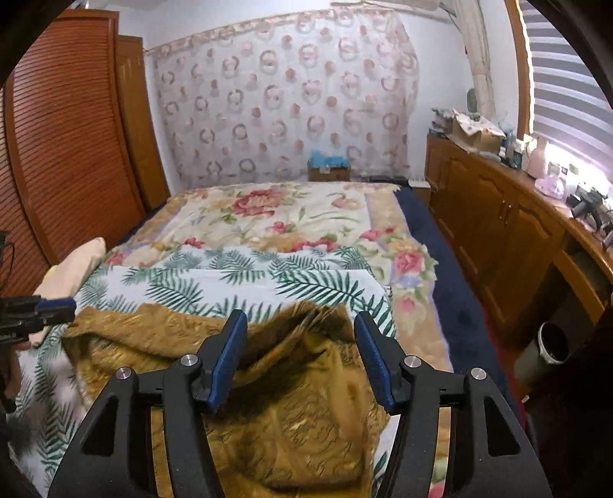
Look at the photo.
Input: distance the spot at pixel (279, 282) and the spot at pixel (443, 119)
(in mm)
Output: 1835
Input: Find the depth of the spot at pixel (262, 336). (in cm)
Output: 17.7
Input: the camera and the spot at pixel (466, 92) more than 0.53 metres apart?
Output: Yes
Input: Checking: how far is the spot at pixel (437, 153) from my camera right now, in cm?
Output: 153.8
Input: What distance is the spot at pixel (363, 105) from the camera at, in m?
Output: 1.575
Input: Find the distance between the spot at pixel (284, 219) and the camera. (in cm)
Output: 102.7
